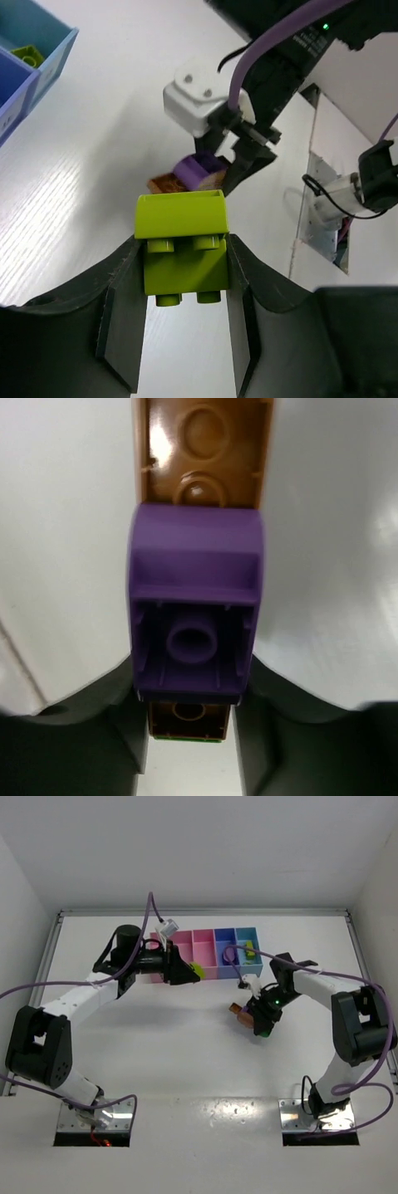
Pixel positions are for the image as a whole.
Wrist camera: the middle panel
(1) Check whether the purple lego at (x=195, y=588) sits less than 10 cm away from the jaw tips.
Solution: yes
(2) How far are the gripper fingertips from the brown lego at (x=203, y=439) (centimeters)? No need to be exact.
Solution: about 9 cm
